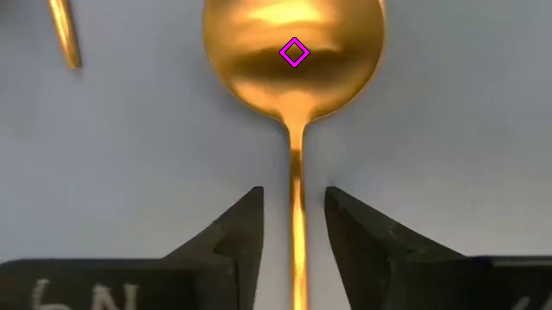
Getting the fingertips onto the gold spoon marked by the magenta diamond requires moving 4 millimetres to the left, 54 millimetres up and 3 millimetres back.
